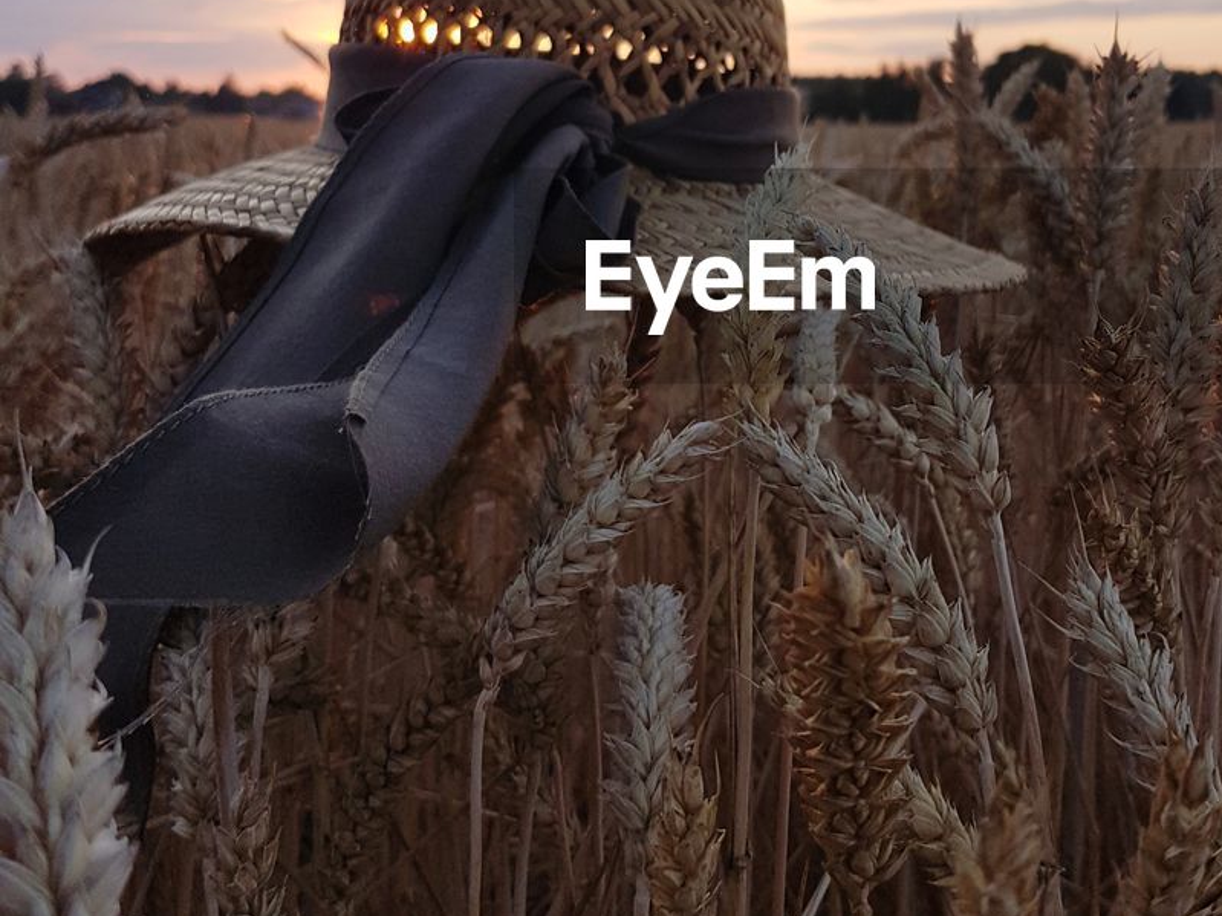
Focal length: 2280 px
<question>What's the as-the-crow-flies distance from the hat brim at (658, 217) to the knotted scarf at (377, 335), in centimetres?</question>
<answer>17 cm</answer>
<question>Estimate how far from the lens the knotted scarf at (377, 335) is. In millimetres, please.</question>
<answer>817 mm</answer>
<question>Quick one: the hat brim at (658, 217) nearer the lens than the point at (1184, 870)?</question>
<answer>no</answer>
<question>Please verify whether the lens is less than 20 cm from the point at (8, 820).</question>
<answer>no</answer>
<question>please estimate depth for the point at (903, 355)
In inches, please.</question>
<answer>24 in</answer>
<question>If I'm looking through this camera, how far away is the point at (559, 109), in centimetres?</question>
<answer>90 cm</answer>
